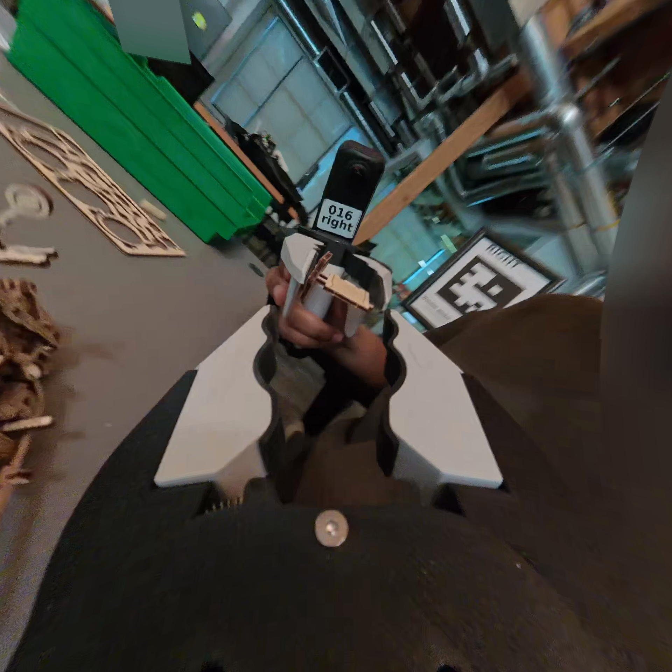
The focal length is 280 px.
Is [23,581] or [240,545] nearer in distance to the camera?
[240,545]

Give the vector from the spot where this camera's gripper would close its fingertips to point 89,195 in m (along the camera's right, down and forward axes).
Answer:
(-0.227, -0.115, 0.106)

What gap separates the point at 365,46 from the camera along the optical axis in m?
4.09

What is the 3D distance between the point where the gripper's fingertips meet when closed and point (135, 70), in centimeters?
39.2

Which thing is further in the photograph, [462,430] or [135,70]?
[135,70]

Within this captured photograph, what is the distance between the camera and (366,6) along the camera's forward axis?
3390 mm

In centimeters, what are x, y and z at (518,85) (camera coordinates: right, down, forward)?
(151.3, -207.9, 234.1)

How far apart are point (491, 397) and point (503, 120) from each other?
3672 millimetres

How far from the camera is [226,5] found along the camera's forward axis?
4649mm

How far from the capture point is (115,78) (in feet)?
1.04

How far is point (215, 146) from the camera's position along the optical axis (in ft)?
1.69

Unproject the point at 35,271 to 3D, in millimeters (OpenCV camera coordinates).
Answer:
(-175, -38, 165)

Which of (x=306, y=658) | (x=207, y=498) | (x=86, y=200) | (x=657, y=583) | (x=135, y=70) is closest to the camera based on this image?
(x=306, y=658)

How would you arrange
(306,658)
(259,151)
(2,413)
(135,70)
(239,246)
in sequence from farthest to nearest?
(259,151)
(239,246)
(135,70)
(2,413)
(306,658)

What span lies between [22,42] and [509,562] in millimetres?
565

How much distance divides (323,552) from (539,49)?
9.932 feet

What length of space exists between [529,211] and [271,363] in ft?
13.25

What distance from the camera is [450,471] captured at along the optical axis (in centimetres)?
6.3

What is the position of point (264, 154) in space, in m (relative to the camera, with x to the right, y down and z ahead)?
(-0.356, -0.908, 1.407)

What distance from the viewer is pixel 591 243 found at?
8.022 ft

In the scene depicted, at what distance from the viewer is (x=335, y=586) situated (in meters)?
0.04

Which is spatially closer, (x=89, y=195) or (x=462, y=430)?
(x=462, y=430)

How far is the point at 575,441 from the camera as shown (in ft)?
0.62

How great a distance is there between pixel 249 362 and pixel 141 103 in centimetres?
41.2

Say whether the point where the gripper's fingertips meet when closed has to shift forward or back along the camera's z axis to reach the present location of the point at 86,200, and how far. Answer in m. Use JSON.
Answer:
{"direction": "forward", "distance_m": 0.098}

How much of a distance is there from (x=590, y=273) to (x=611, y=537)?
11.239 feet

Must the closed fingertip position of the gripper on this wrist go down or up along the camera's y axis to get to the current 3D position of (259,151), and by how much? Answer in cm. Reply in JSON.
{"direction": "up", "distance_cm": 90.5}
